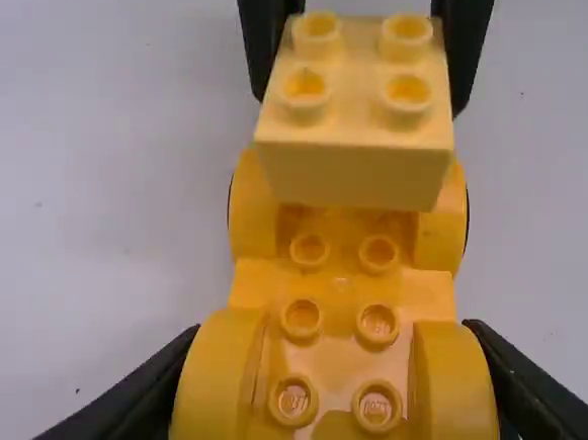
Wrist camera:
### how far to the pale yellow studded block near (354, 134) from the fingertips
Close to 0.054 m.

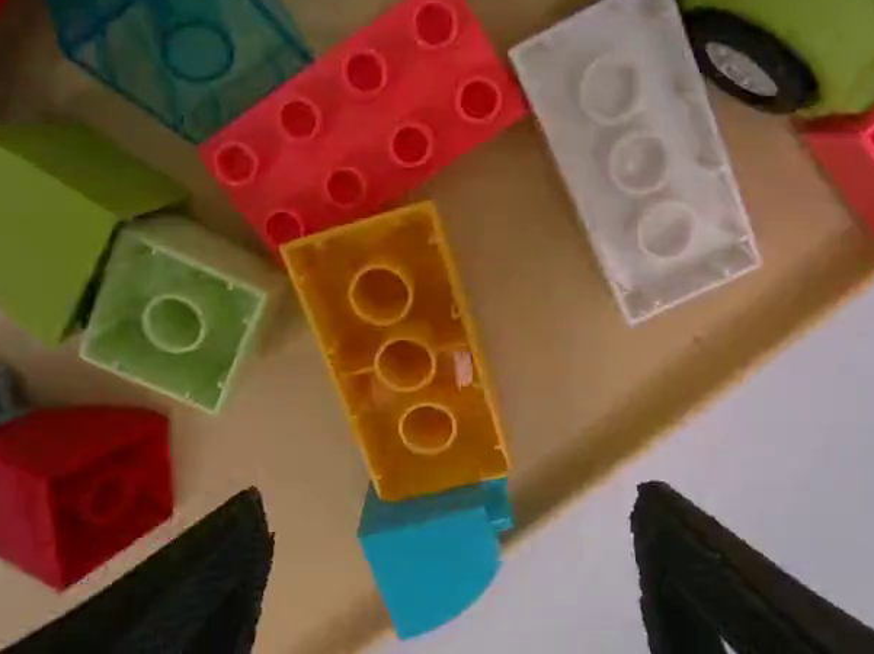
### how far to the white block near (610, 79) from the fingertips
Close to 0.089 m.

